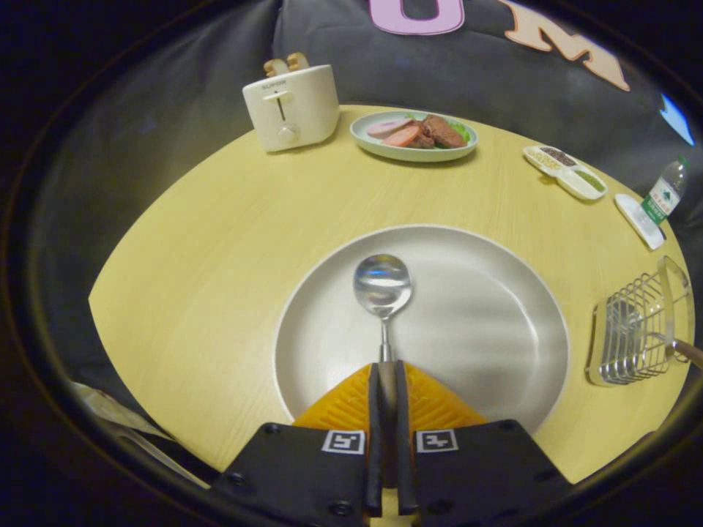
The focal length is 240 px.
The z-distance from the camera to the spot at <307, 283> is 0.177 metres.
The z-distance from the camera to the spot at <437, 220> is 0.242 metres.
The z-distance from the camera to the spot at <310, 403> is 0.136 metres.
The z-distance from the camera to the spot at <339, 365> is 0.158 metres.
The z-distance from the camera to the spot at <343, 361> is 0.159 metres.
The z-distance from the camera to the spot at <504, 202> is 0.246 metres.
